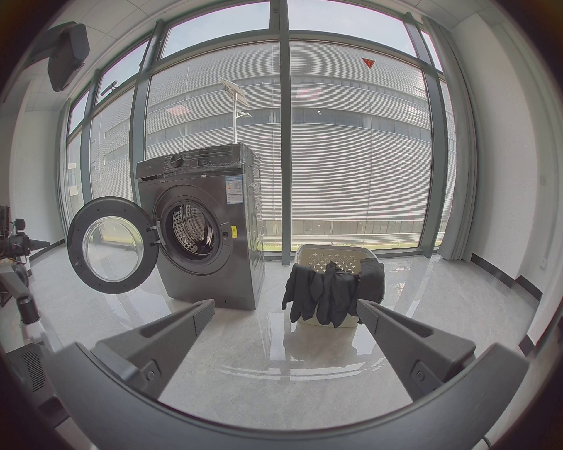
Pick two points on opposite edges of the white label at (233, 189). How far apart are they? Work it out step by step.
Actual size: about 11.0 cm
Opposite edges: (233, 175), (234, 203)
Size in pixels = sqrt((234 - 233)^2 + (203 - 175)^2) = 28 px
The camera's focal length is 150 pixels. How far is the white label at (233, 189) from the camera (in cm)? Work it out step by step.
Distance from the camera = focal length * actual size / size in pixels = 150 * 11.0 / 28 = 58.9 cm
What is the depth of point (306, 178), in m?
1.175
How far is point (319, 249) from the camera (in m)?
0.814
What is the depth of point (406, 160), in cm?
107.9
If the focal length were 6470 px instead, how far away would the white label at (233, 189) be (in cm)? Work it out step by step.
Distance from the camera = focal length * actual size / size in pixels = 6470 * 11.0 / 28 = 2541.8 cm
